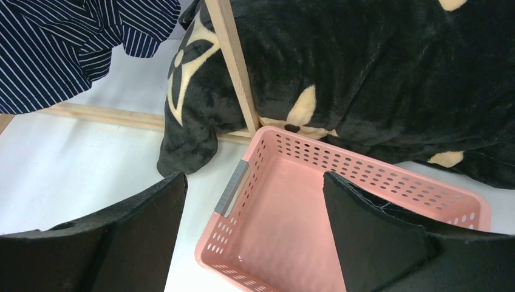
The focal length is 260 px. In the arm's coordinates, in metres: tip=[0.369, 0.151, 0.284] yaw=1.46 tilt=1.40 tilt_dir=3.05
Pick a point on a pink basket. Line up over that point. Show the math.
Pink basket: at (265, 246)
Going straight down, the gripper lands at: (283, 248)
Error right in the picture: about -0.026 m
Error up in the picture: about 0.004 m
Picture right, in the arm's axes = (cos(yaw), sin(yaw)) = (cos(1.46), sin(1.46)) = (0.111, 0.994)
Picture up, in the arm's axes = (-sin(yaw), cos(yaw)) = (-0.994, 0.111)
Move = error right * picture right + error up * picture up = -0.026 * (0.111, 0.994) + 0.004 * (-0.994, 0.111) = (-0.007, -0.025) m
New position = tip + move = (0.369, 0.151) + (-0.007, -0.025) = (0.362, 0.126) m
Length of the move = sqrt((-0.007)^2 + (-0.025)^2) = 0.026 m
Already lined up (within 0.02 m)? 0.026 >= 0.02, so no
